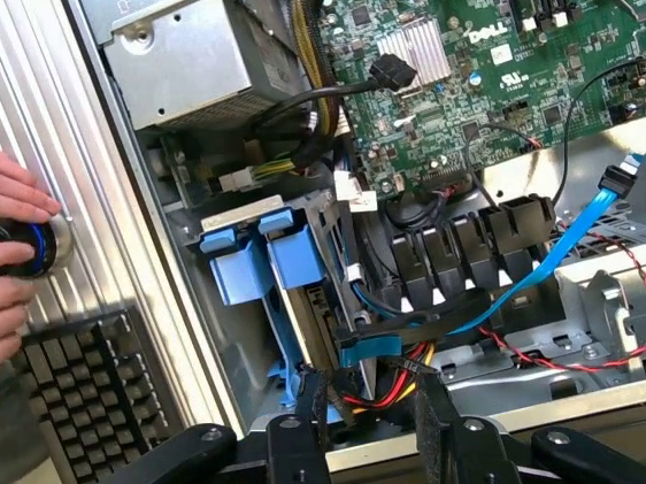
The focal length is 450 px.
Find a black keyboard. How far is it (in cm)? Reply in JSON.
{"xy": [102, 406], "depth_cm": 40.0}
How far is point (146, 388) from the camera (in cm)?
40.1
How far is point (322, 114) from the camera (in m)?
0.278
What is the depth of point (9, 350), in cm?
35.8
